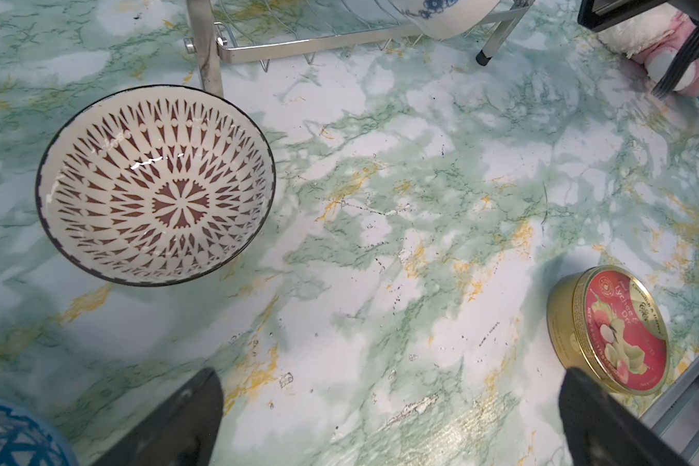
Question: Does reaching the blue-lattice bowl at 3,446 mean moving the hand left or right?
Answer: Left

Question: Please tell me how far I should go up or down in the tool frame to center on the blue-lattice bowl at 3,446. A rough figure will do.
Answer: 86 mm down

Question: tcp to the brown-patterned bowl at 155,174 along the approach axis, how far
A rough figure will do.
Answer: 151 mm

Question: What's the depth to the blue-lattice bowl at 3,446? A rough figure will do.
Answer: 163 mm

